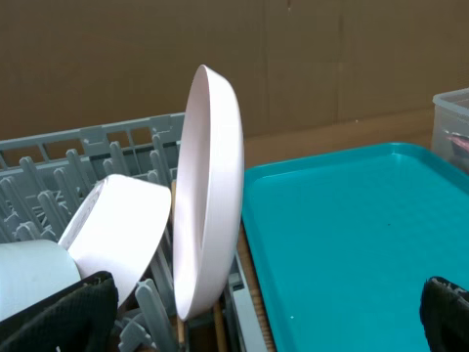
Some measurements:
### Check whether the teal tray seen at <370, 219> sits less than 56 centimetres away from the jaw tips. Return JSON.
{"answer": true}

